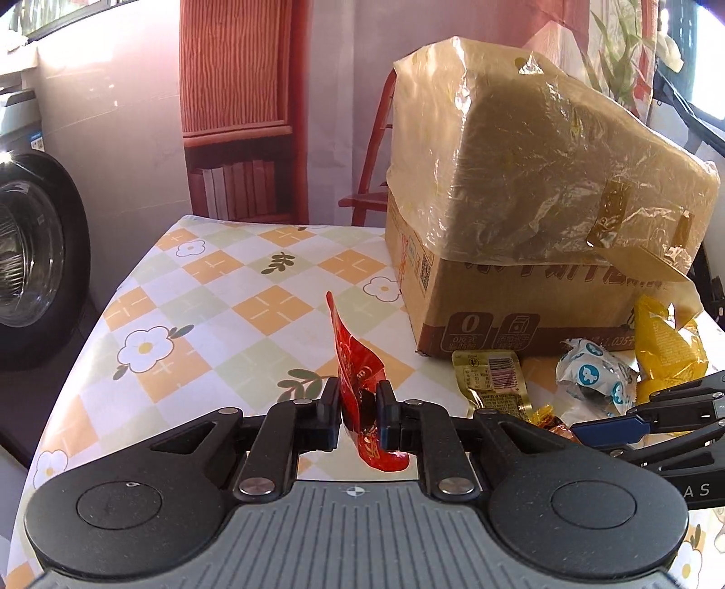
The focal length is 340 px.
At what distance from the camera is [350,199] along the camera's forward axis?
622 millimetres

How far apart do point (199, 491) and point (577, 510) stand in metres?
0.074

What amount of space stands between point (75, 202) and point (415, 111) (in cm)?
84.7

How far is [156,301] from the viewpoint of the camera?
30.3cm

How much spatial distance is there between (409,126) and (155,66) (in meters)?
0.755

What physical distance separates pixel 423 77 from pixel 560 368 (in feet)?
0.752

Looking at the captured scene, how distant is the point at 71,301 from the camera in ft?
2.070

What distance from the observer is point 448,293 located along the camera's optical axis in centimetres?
22.5

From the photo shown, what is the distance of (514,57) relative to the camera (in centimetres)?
12.8

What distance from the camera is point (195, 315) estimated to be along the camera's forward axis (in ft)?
0.953

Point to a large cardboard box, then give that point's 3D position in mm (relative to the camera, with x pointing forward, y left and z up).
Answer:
(521, 218), at (187, -102, 55)

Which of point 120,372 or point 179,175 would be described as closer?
point 120,372

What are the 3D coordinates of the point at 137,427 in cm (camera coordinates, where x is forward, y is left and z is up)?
(19.4, 15.5, -8.6)

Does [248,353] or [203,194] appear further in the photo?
[203,194]

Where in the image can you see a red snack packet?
(356, 363)

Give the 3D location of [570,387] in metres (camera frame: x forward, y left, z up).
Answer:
(0.214, -0.162, -0.061)

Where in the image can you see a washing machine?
(27, 254)

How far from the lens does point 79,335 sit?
0.759m

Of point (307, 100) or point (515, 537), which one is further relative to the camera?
point (307, 100)

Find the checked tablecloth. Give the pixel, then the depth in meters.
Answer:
(218, 290), 0.321 meters

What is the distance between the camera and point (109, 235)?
0.794m
